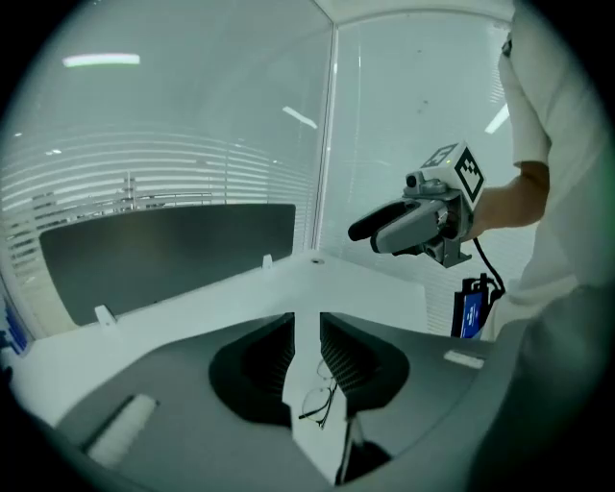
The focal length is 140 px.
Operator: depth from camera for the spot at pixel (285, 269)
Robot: I'd estimate 58.3 centimetres.
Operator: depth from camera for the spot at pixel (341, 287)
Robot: I'd estimate 49.7 centimetres.
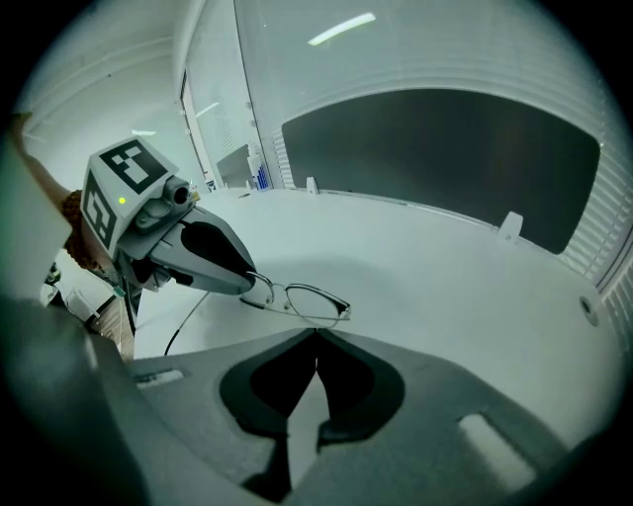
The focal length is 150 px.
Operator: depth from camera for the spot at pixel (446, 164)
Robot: I'd estimate 20.5 centimetres.
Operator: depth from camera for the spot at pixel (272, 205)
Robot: I'd estimate 48.5 centimetres.
